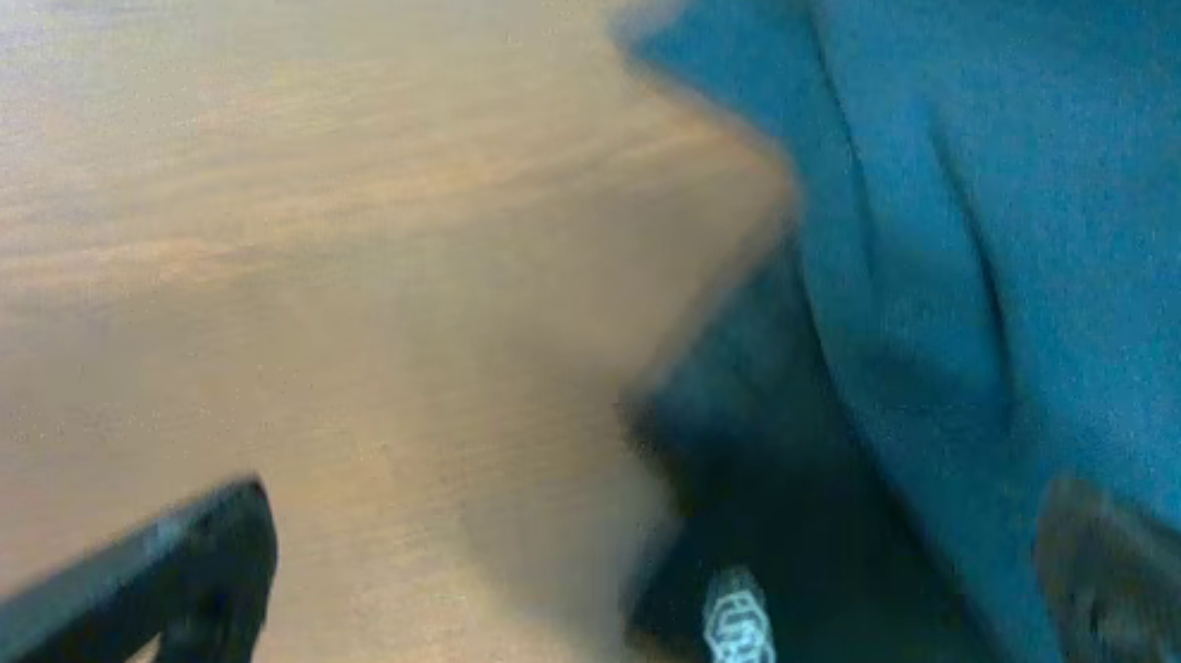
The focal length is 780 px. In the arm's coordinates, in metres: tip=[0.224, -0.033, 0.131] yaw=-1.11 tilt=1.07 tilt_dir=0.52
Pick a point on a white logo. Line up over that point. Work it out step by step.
White logo: at (733, 630)
Spot straight below the gripper: below the image
Error right in the image: about 0.010 m
Error up in the image: about 0.016 m
Image right, in the arm's axes = (cos(yaw), sin(yaw)) = (cos(-1.11), sin(-1.11)) = (0.445, -0.896)
Image up, in the arm's axes = (-sin(yaw), cos(yaw)) = (0.896, 0.445)
Move = error right * image right + error up * image up = 0.010 * (0.445, -0.896) + 0.016 * (0.896, 0.445) = (0.019, -0.002) m
Goal = tip + move = (0.224, -0.033) + (0.019, -0.002) = (0.243, -0.035) m
Length of the move = sqrt(0.019^2 + (-0.002)^2) = 0.019 m
Lined up before the move (within 0.02 m)? 0.019 < 0.02, so yes
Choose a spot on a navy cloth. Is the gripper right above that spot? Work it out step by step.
Navy cloth: at (1089, 239)
Spot straight below the gripper: below the image
Error right in the image: about 0.130 m
Error up in the image: about 0.124 m
Image right, in the arm's axes = (cos(yaw), sin(yaw)) = (cos(-1.11), sin(-1.11)) = (0.445, -0.896)
Image up, in the arm's axes = (-sin(yaw), cos(yaw)) = (0.896, 0.445)
Move = error right * image right + error up * image up = 0.130 * (0.445, -0.896) + 0.124 * (0.896, 0.445) = (0.169, -0.061) m
Goal = tip + move = (0.224, -0.033) + (0.169, -0.061) = (0.393, -0.094) m
Length of the move = sqrt(0.169^2 + (-0.061)^2) = 0.180 m
Lined up (within 0.02 m)? 0.180 >= 0.02, so no
